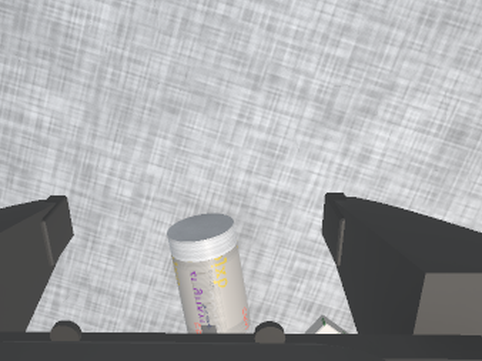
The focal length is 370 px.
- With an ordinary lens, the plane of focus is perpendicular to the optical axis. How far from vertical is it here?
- 74°
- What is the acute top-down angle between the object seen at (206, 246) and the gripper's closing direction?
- 81°
